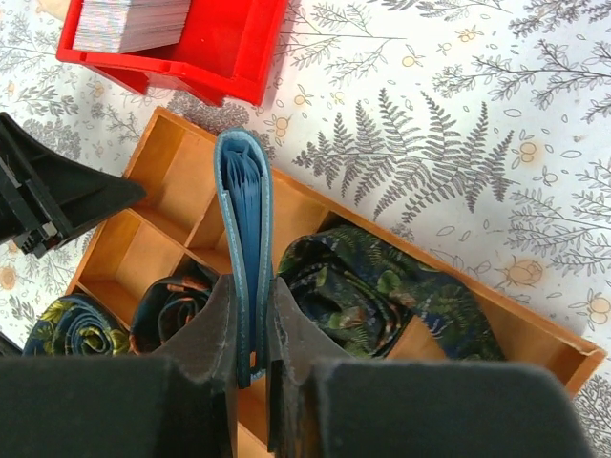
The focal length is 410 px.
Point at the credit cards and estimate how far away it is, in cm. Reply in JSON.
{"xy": [135, 19], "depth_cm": 33.7}
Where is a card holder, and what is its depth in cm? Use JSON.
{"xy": [242, 191], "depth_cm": 12.5}
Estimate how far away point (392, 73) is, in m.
0.317
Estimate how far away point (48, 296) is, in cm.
45.1
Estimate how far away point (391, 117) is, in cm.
31.6
